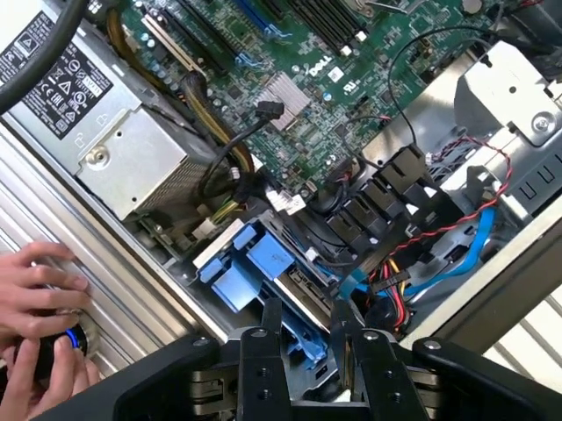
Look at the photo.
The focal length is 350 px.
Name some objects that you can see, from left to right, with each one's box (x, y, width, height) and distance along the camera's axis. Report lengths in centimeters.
1. metal power supply: [0, 0, 214, 220]; 22.0 cm
2. green motherboard: [122, 0, 371, 198]; 35.9 cm
3. silver heatsink: [255, 72, 56, 59]; 35.3 cm
4. black cable connector: [256, 101, 29, 20]; 30.5 cm
5. blue flat cable: [356, 208, 140, 88]; 23.6 cm
6. black cable connector: [370, 270, 40, 25]; 19.7 cm

